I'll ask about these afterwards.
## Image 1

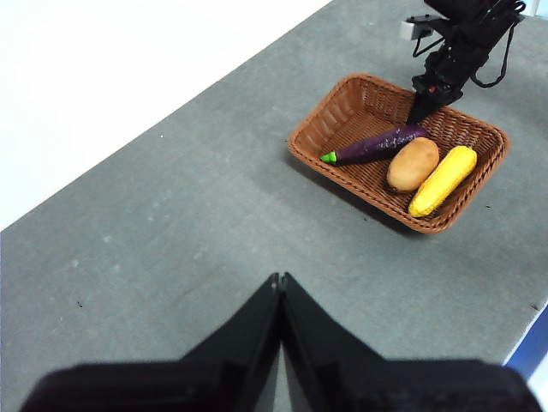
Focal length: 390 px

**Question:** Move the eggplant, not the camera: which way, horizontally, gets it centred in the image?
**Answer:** left

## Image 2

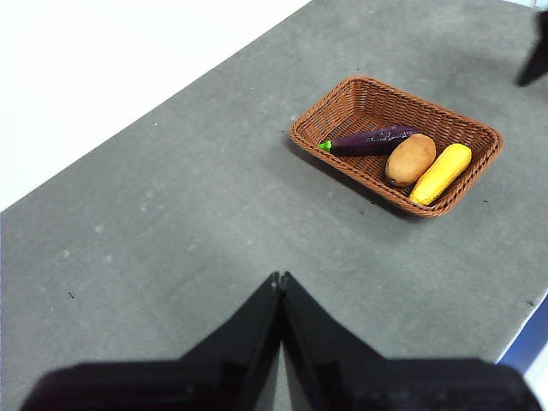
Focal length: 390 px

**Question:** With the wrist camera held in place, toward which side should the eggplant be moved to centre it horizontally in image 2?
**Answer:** left

